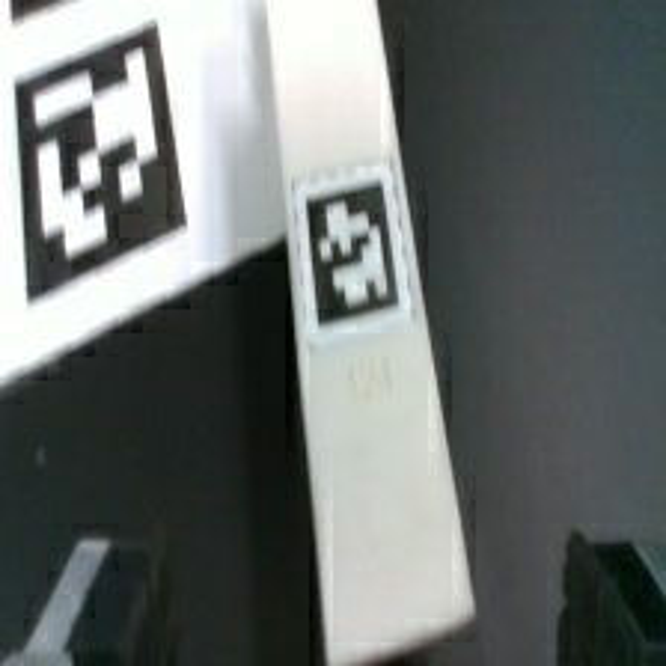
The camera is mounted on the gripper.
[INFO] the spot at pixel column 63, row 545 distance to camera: 12.4 centimeters
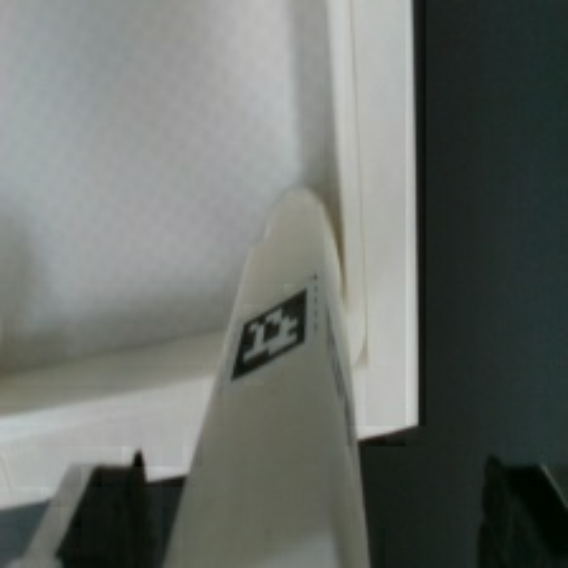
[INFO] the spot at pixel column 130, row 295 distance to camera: 19.7 centimeters
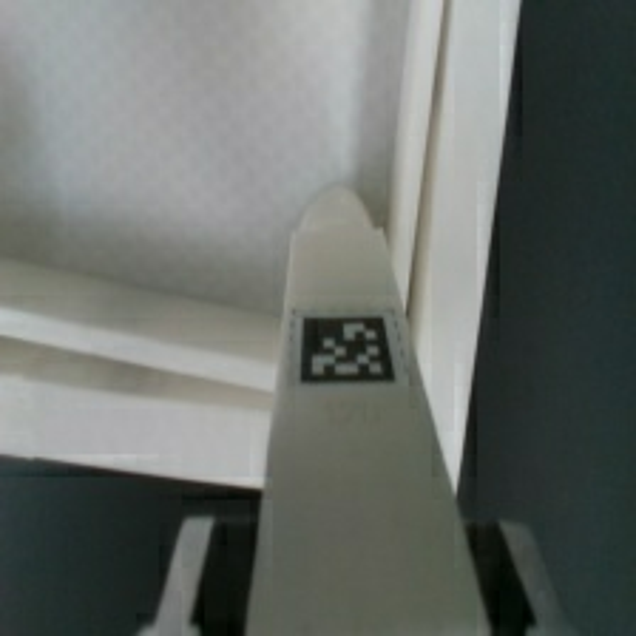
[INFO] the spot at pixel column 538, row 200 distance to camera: 18.2 centimeters
